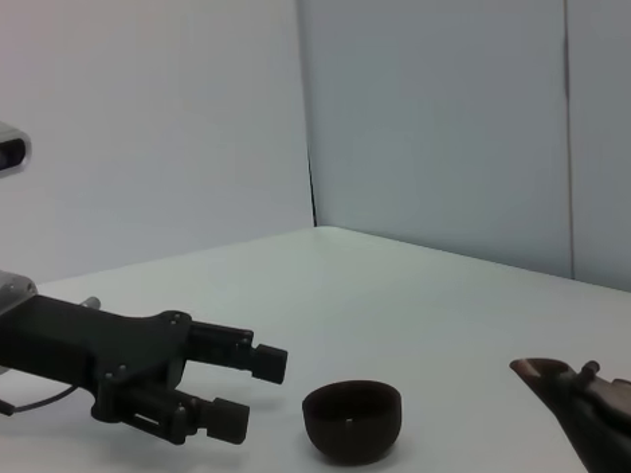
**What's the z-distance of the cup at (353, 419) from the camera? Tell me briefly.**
I'd estimate 15.9 in.

